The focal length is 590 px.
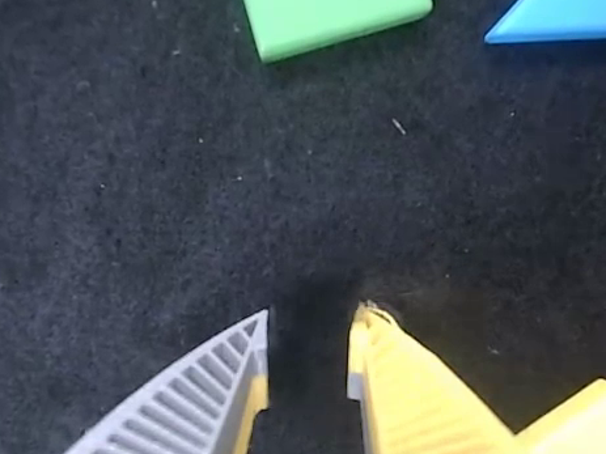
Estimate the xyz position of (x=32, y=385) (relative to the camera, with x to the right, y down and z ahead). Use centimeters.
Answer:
(-6.6, 3.9, 14.5)

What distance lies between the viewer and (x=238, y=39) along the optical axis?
138 millimetres

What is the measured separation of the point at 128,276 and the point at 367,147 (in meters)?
0.065

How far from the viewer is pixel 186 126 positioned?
0.460 feet

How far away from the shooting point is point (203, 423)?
0.096m

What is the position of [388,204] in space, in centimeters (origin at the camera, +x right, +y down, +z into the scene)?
(2.0, -0.5, 13.8)

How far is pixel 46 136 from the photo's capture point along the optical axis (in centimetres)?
14.2

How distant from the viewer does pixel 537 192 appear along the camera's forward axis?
13.6 cm

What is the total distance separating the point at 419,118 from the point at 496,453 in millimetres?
77

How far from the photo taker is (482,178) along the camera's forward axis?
0.137 meters

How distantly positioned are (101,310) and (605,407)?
120mm

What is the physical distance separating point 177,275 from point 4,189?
4.6 cm

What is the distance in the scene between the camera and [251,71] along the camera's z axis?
13.9cm

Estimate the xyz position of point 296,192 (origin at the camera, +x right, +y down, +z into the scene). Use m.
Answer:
(-0.002, -0.008, 0.139)

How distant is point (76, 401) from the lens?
0.146 meters

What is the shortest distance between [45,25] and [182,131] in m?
0.040

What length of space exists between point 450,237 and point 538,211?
2.1 cm

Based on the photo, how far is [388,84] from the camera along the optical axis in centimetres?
13.7
